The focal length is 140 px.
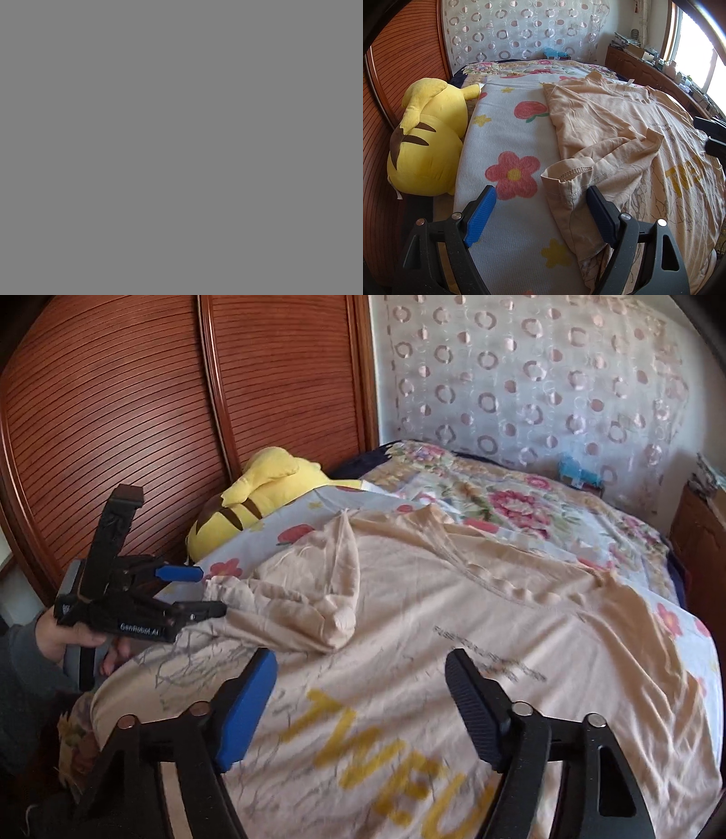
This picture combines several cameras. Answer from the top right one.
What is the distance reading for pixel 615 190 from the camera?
0.377ft

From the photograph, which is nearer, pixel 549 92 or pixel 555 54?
pixel 549 92

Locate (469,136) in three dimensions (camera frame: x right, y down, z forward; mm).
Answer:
(-91, -20, 162)

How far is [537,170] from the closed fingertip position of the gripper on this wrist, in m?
0.019

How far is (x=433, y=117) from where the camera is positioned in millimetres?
307

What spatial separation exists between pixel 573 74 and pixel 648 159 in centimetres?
103.8

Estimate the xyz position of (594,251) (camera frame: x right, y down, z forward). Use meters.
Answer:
(0.040, 0.076, 0.082)

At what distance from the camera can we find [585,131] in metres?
0.165

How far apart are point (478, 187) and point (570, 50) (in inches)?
83.64

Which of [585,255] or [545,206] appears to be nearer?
[585,255]

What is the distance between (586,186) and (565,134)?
0.071 m

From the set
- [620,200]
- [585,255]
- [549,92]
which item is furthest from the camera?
[549,92]

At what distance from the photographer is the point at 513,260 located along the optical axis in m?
0.085

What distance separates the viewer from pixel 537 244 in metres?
0.096

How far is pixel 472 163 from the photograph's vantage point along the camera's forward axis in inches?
5.45

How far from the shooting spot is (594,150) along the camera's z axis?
141 mm

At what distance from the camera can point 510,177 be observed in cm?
13.2

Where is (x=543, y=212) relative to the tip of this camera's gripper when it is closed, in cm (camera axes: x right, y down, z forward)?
(0.2, 1.6, -1.8)

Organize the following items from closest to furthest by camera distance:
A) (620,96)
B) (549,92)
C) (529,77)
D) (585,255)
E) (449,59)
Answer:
(585,255) → (549,92) → (620,96) → (529,77) → (449,59)

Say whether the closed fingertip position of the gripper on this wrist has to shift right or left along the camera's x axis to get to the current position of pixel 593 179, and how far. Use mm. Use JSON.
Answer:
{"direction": "right", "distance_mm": 45}

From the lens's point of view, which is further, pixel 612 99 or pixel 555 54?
pixel 555 54

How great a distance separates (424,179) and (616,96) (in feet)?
1.517

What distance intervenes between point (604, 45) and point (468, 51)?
1.988m

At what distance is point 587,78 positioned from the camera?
0.781 ft

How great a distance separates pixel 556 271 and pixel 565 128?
0.152m

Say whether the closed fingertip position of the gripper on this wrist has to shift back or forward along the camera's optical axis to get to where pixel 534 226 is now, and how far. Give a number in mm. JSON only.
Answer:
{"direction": "back", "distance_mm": 25}

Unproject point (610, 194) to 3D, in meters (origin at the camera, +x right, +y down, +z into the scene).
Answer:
(0.063, 0.038, 0.113)
